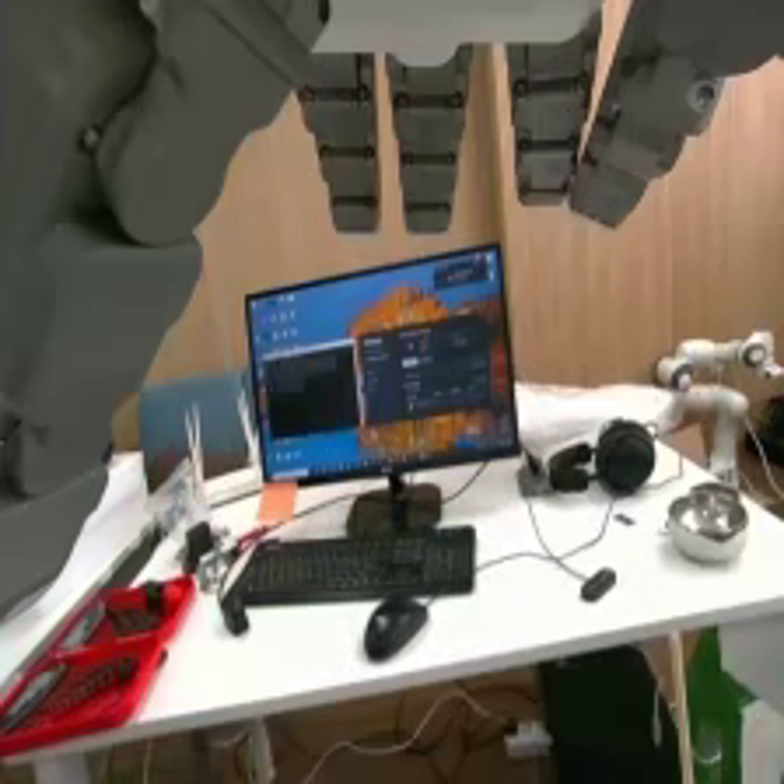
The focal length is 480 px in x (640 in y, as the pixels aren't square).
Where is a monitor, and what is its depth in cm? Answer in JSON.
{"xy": [397, 369], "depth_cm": 98.5}
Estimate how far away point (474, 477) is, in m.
1.103
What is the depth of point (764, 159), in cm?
244.4
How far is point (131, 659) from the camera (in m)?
0.742
